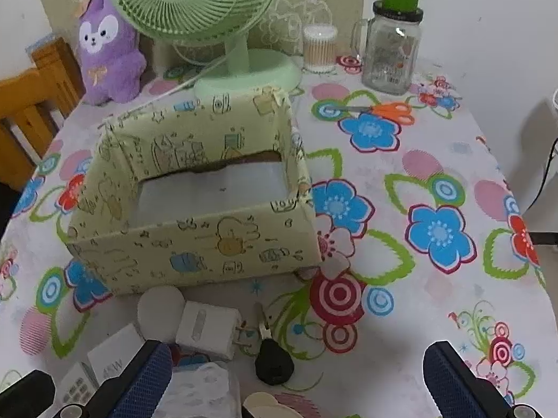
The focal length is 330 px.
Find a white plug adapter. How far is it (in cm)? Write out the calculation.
Position in the image: (207, 329)
Opposite edges: (203, 354), (213, 305)
Span in the image = √((213 − 203)² + (354 − 305)²) = 50 px
Actual span ≈ 4.1 cm
Distance from the camera = focal length × actual span ÷ span in the image = 330 × 4.1 ÷ 50 = 27.1 cm
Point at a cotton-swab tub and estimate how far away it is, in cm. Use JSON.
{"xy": [319, 49], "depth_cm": 44.7}
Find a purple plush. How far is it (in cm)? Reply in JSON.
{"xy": [109, 50], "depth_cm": 39.5}
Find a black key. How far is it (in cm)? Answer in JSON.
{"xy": [273, 363], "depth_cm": 25.7}
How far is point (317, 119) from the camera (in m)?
0.42
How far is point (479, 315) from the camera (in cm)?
27.4
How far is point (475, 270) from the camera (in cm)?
29.8
